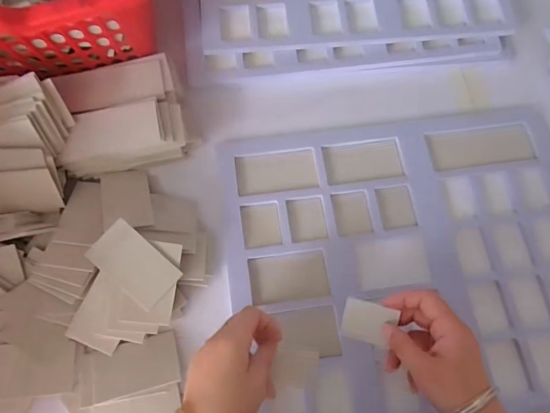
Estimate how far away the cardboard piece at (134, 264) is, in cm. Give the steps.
Edges: (102, 235), (166, 293)
Real span: about 9.1 cm
Span in the image = sqrt((166 - 102)^2 + (293 - 235)^2) = 86 px
Focal length: about 410 px
Distance = focal length * real span / span in the image = 410 * 9.1 / 86 = 43.4 cm
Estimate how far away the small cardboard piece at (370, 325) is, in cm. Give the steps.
Edges: (344, 308), (398, 324)
Real span: about 5.6 cm
Span in the image = sqrt((398 - 344)^2 + (324 - 308)^2) = 56 px
Distance = focal length * real span / span in the image = 410 * 5.6 / 56 = 41.0 cm
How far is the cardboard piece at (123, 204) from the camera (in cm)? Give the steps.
Edges: (127, 171), (134, 228)
Real span: about 6.7 cm
Span in the image = sqrt((134 - 127)^2 + (228 - 171)^2) = 57 px
Distance = focal length * real span / span in the image = 410 * 6.7 / 57 = 48.2 cm
